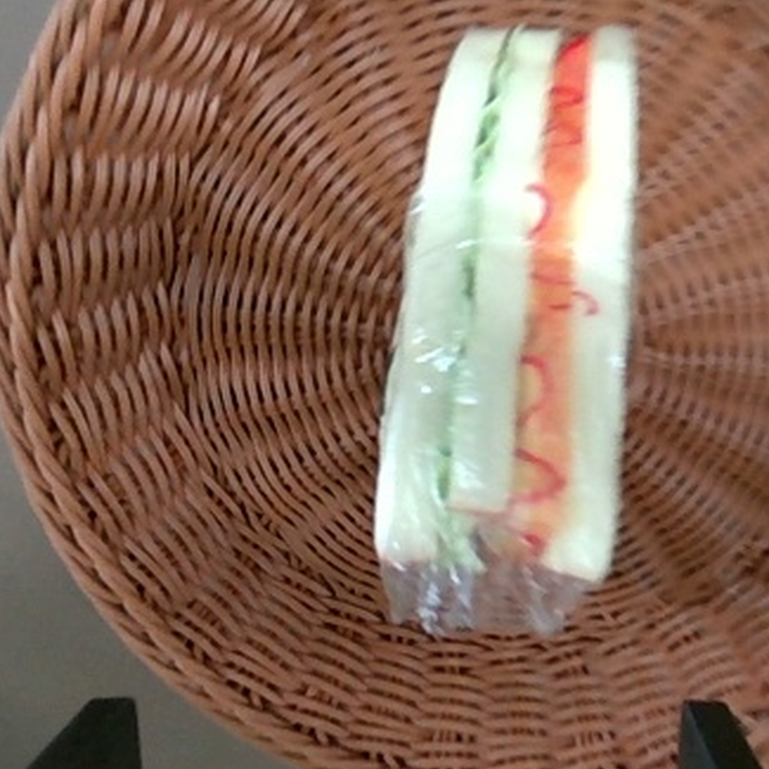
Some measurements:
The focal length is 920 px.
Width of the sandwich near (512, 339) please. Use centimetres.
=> Roughly 5.1 cm
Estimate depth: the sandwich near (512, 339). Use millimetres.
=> Roughly 198 mm
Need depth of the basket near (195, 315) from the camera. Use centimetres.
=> Roughly 29.2 cm
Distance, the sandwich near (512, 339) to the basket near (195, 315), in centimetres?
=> Roughly 13.7 cm
